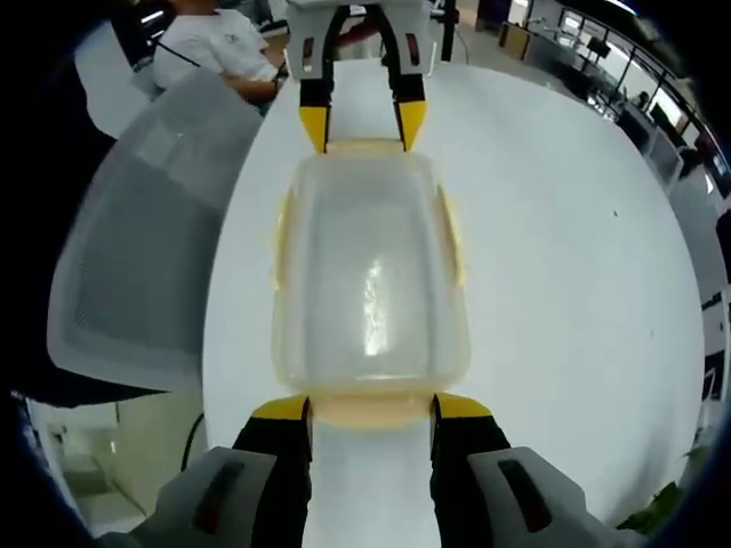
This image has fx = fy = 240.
> What's the camera depth reading for pixel <446, 408>?
[1] 5 centimetres [2] 15 centimetres [3] 3 centimetres [4] 9 centimetres
4
> Pixel <235, 133> vs pixel <353, 348>, which is nearer the lens?
[1] pixel <235, 133> [2] pixel <353, 348>
2
> quick q: pixel <516, 396> farther from cam than pixel <519, 104>?
[1] No [2] Yes
1
> Does pixel <490, 364> fall at a range of less than 30 centimetres from the camera?
[1] No [2] Yes
2
> Pixel <345, 115> — depth?
[1] 22 centimetres [2] 31 centimetres [3] 15 centimetres [4] 11 centimetres
2
> Pixel <519, 104> and pixel <446, 408>: distance?
[1] 27 centimetres [2] 13 centimetres [3] 57 centimetres
3
> What's the spatial distance between pixel <345, 115> and pixel <235, 133>?
[1] 18 centimetres [2] 5 centimetres [3] 34 centimetres [4] 9 centimetres
1
